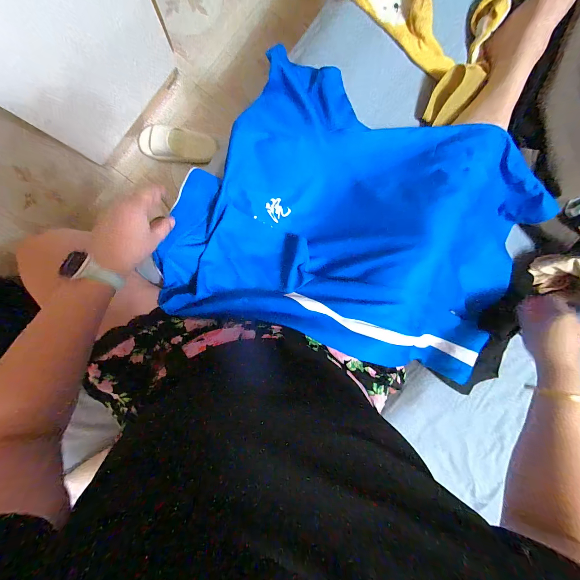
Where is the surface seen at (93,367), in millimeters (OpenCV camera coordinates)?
(-299, 117, 409)

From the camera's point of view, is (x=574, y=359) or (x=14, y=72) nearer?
(x=574, y=359)

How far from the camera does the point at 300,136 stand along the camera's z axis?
485 mm

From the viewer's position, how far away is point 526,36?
45.0cm

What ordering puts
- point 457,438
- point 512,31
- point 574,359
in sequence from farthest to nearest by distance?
1. point 457,438
2. point 512,31
3. point 574,359

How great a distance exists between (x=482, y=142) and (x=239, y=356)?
505 mm

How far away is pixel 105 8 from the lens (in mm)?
556

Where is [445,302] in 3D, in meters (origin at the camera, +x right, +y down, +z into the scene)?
(0.276, 0.021, 0.497)

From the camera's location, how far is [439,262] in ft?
1.44

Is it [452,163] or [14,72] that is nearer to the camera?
[452,163]

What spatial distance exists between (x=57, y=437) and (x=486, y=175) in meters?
0.69

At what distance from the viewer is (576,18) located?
1.462ft

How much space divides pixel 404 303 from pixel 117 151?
0.98 meters

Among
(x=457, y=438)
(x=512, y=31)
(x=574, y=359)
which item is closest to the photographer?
(x=574, y=359)

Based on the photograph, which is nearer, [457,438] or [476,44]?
[476,44]

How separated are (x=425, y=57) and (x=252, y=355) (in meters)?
0.60

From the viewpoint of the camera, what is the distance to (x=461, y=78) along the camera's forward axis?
1.482 feet

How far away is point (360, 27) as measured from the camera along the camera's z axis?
0.47 metres

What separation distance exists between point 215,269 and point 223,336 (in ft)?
0.44

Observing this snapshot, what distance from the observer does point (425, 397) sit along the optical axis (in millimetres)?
598

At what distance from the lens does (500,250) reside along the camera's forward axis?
0.54 meters

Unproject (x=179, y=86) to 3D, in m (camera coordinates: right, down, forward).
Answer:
(-0.377, -0.690, 0.908)

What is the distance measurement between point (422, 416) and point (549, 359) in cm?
27.8
